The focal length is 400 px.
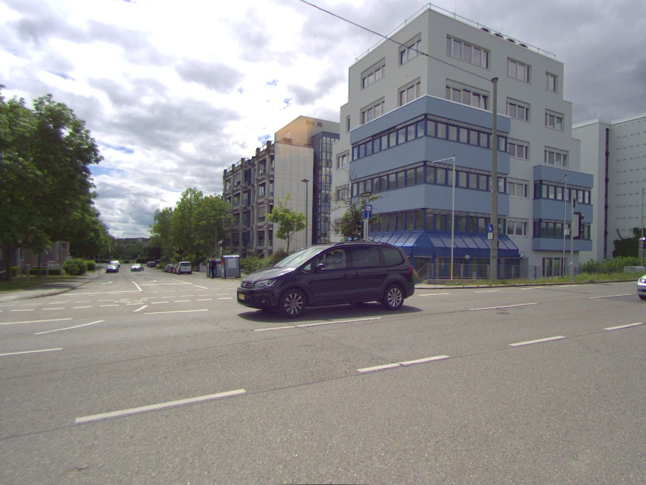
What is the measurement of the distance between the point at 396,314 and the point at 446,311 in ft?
4.22

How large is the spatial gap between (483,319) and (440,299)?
3386 mm

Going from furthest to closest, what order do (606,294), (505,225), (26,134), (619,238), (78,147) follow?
(619,238)
(505,225)
(78,147)
(26,134)
(606,294)

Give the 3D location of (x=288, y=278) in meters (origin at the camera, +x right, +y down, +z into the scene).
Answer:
(-0.80, 0.80, 9.23)

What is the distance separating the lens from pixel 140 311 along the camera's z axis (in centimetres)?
962

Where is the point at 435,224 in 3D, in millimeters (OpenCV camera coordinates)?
(9683, -1509, 33942)

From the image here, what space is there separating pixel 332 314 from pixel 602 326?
546cm

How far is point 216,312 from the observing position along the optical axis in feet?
31.5

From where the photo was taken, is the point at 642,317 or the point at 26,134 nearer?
the point at 642,317

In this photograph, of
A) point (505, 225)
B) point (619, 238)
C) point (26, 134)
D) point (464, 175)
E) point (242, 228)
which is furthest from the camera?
point (242, 228)

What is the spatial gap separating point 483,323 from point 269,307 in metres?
5.07

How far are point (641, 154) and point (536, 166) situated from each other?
23427 mm

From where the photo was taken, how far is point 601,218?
180ft

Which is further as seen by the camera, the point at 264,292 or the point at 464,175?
the point at 464,175

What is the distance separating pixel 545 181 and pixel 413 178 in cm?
1627

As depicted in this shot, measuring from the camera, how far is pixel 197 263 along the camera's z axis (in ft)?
226

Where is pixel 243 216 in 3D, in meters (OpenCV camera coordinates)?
(-13.98, -4.36, 69.82)

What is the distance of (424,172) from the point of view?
32.0m

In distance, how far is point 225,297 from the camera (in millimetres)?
12978

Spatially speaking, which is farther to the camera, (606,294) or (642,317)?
(606,294)

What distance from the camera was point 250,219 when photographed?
226 feet

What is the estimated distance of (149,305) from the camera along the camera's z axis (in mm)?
10684

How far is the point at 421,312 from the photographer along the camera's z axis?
9.45m
